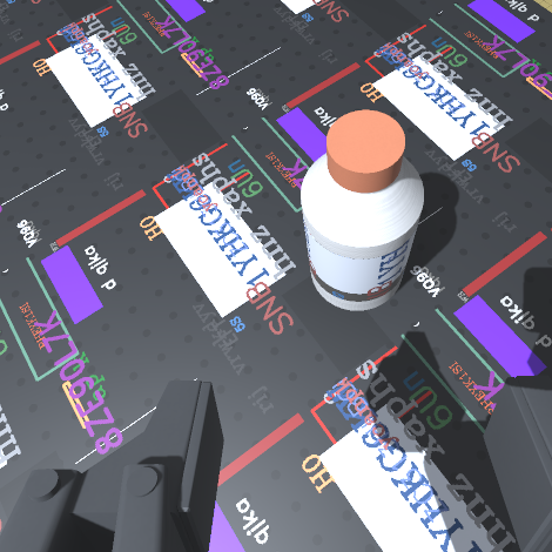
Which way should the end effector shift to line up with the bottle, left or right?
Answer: right
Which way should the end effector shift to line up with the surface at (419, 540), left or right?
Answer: right
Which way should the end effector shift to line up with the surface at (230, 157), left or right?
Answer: left
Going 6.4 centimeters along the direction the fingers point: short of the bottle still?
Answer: yes
